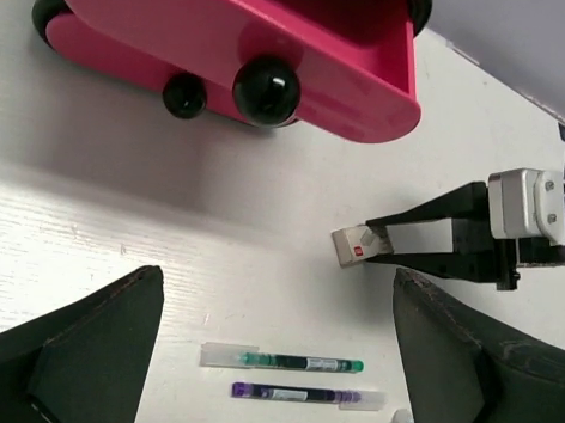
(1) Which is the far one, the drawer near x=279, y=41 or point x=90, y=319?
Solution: The drawer near x=279, y=41.
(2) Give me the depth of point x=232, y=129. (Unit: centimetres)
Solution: About 38.7 centimetres.
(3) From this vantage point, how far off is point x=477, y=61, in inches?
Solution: About 27.0 inches.
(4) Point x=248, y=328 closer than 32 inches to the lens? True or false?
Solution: True.
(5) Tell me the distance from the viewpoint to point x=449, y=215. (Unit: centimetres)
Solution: About 36.0 centimetres.
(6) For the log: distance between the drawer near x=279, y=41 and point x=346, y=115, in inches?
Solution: About 2.4 inches.
